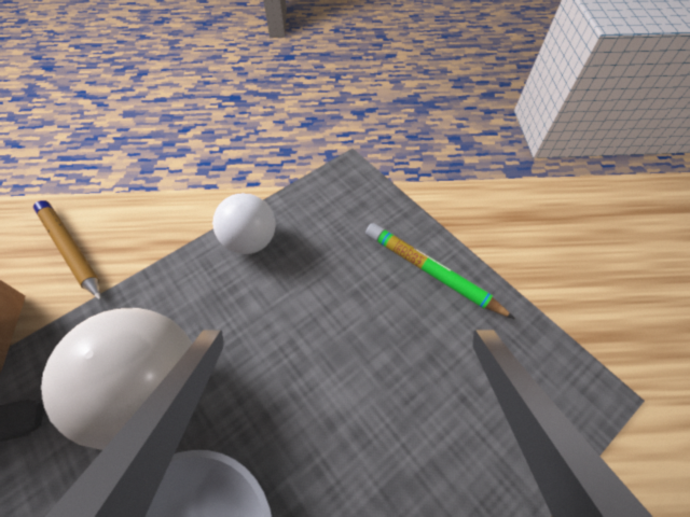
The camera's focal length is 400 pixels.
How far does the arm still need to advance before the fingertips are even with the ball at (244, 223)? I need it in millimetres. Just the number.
98
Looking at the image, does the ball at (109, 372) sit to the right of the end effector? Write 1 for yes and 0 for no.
0
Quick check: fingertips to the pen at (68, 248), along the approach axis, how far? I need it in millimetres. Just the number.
112
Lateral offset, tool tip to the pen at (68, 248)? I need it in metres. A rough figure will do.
left 0.19
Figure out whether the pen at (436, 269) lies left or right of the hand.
right
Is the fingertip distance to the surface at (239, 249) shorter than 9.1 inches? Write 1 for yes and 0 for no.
1
